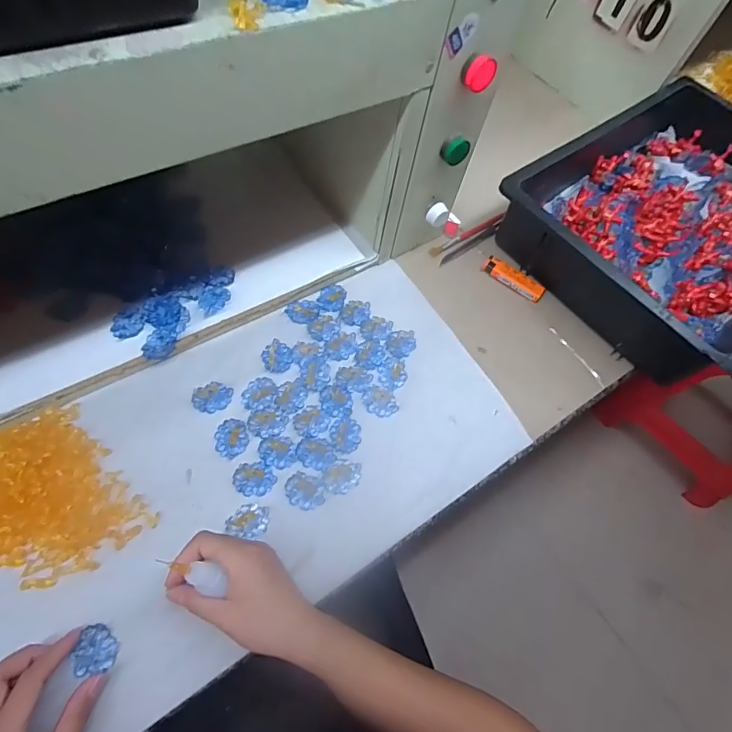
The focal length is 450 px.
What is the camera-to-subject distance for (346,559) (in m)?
0.395

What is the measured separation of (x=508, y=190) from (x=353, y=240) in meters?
0.190

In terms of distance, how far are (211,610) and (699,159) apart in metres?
0.892

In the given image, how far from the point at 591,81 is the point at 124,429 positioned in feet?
2.779

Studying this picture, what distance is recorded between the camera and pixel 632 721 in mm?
1079

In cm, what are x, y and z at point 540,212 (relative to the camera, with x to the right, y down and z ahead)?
(19.8, -17.4, 50.8)

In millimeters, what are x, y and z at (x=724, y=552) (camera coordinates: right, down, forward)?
(1164, 605, 1455)

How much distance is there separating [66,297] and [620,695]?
1412 millimetres

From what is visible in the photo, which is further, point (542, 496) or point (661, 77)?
point (542, 496)

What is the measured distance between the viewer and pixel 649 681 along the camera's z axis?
1.074 meters

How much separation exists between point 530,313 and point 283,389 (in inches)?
12.36

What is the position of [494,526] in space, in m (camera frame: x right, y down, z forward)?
(0.315, 0.392, 1.094)

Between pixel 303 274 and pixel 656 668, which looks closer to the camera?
pixel 303 274

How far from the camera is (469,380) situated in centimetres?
48.9

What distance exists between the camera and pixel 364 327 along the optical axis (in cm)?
50.9

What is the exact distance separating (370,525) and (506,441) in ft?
0.538

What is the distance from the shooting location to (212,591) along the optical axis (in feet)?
1.042

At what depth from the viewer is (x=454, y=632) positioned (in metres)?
1.036

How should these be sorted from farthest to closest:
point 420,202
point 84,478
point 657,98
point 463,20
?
point 657,98, point 420,202, point 84,478, point 463,20

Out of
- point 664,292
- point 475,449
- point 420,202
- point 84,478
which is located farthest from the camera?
point 664,292

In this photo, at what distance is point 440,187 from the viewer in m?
0.505

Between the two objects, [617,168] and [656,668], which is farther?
[656,668]

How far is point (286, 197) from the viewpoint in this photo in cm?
58.5
